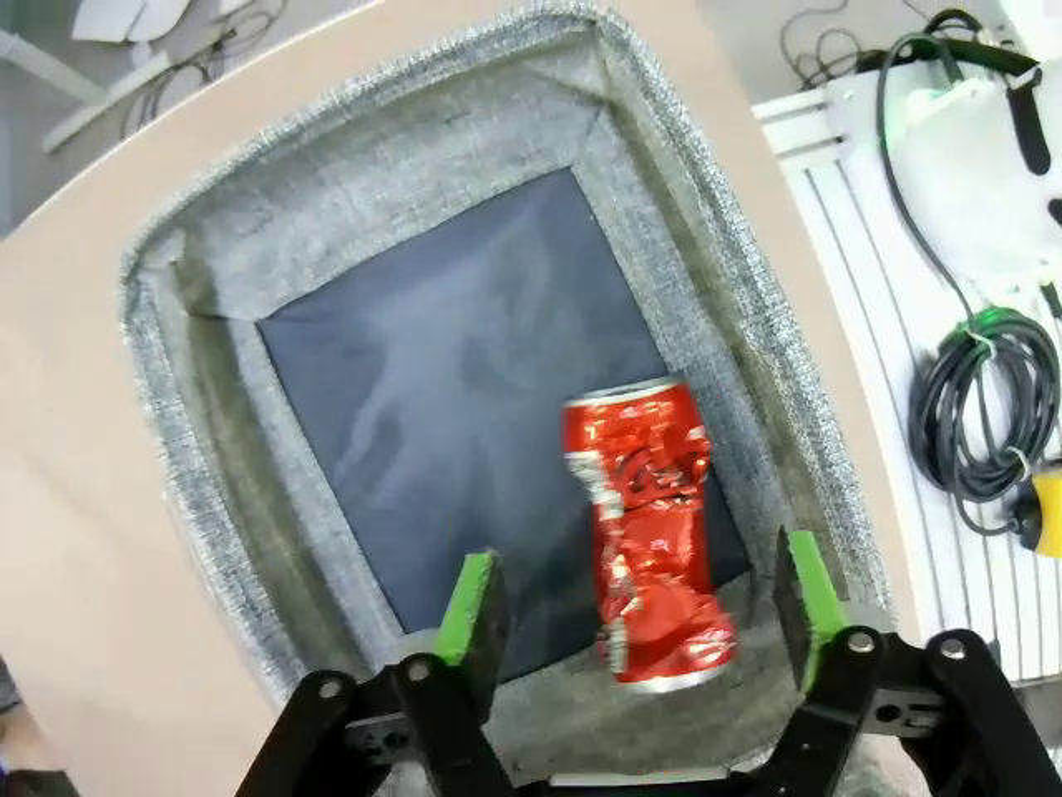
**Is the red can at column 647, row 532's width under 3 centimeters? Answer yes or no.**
no

